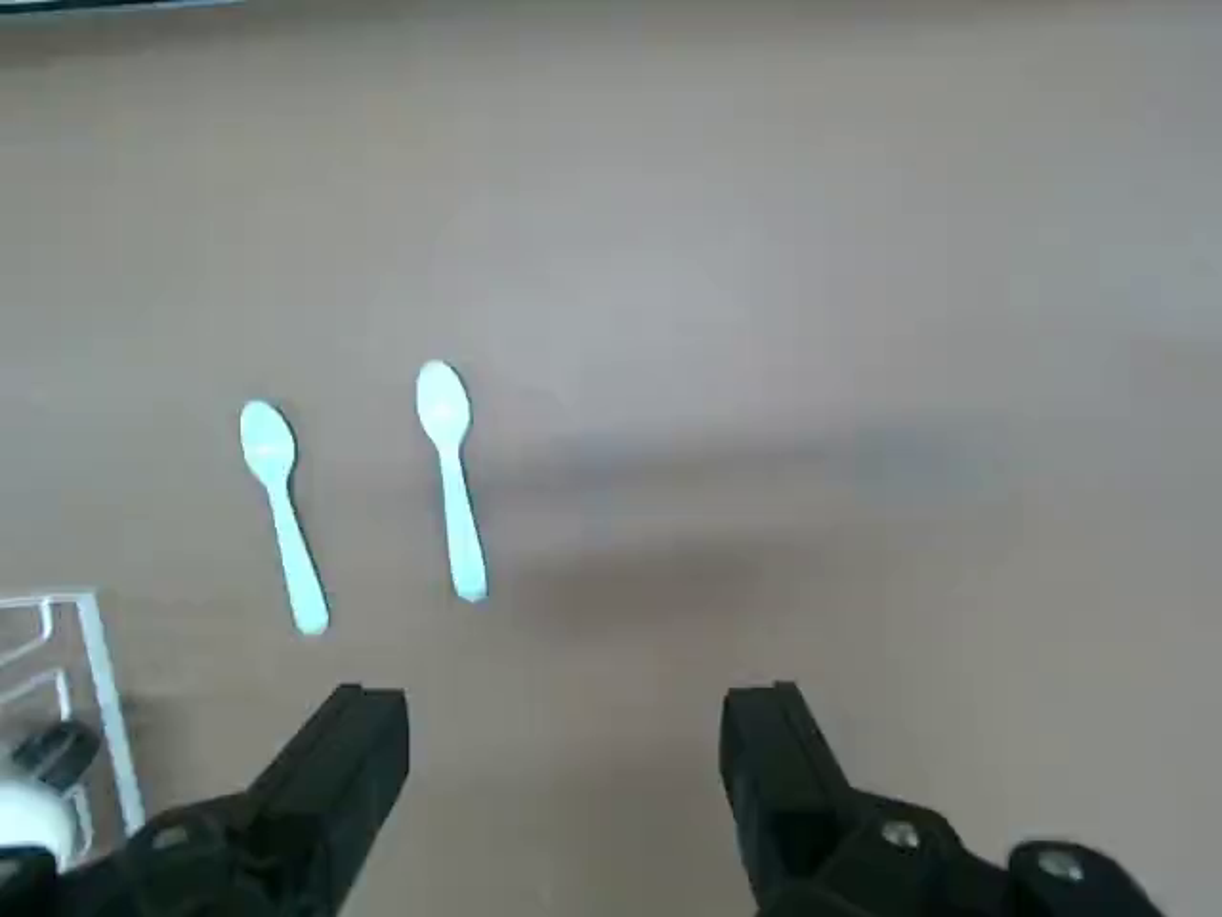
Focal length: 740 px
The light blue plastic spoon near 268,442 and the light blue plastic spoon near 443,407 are 4.6 inches apart.
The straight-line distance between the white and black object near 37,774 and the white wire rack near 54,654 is 4.2 inches.
